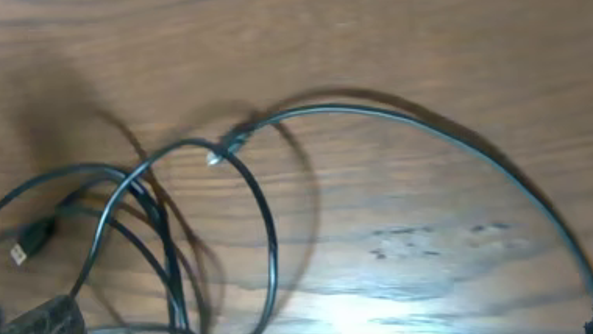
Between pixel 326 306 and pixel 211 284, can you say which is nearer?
pixel 326 306

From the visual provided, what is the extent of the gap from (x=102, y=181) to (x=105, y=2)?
0.119 metres

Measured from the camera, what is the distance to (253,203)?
0.305 m

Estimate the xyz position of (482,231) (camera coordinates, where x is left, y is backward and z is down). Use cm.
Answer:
(-9.6, -25.5, 3.3)

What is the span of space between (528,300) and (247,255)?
15.8 cm

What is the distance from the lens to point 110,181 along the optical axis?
34.6cm

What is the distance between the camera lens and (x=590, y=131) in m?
0.231

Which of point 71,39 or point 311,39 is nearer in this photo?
point 311,39

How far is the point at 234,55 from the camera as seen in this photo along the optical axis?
0.302m

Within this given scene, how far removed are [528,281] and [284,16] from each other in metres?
0.192

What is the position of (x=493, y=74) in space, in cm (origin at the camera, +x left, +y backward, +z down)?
(-9.9, -24.6, -4.6)

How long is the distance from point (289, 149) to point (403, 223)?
0.077m

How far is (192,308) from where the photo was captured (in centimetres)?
32.8

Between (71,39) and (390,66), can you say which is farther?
(71,39)

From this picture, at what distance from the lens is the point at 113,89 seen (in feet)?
1.111

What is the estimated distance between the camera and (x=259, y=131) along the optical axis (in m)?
0.299

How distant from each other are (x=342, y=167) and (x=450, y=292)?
0.287 ft

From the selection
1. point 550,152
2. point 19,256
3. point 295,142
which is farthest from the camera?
point 19,256

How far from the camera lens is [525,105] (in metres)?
0.242

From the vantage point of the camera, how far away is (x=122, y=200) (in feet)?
1.126

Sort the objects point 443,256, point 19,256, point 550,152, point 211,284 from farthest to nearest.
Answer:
point 19,256 > point 211,284 > point 443,256 > point 550,152

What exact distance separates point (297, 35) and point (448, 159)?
0.358 feet

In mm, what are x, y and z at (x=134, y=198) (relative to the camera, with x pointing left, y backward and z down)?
(105, -339, 21)
